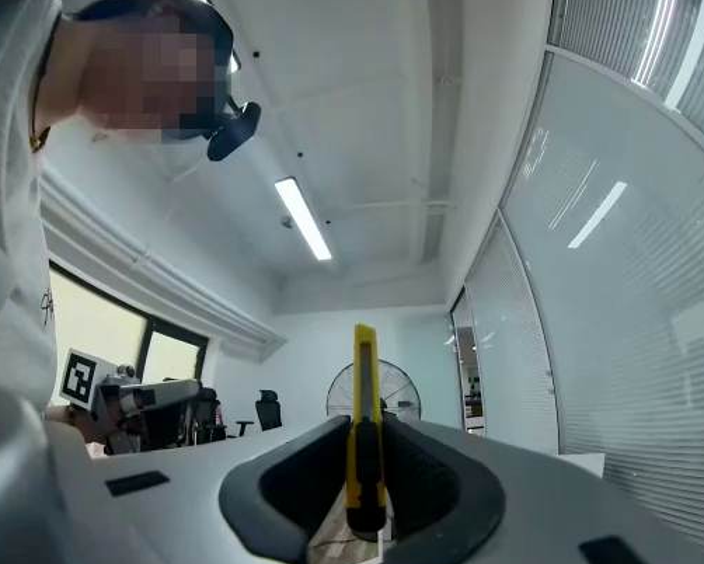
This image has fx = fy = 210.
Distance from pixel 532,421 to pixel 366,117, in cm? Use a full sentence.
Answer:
Measured in 3D, the distance from pixel 366,117 to pixel 532,421 is 286.3 cm.
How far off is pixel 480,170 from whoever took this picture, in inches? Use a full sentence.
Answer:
The depth of pixel 480,170 is 63.4 in.
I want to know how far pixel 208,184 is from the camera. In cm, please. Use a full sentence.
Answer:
Pixel 208,184 sits 238.1 cm from the camera.
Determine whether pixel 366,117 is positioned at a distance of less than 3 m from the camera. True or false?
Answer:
true
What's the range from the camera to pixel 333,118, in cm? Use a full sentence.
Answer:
The depth of pixel 333,118 is 190.6 cm.
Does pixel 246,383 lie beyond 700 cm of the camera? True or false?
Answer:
false
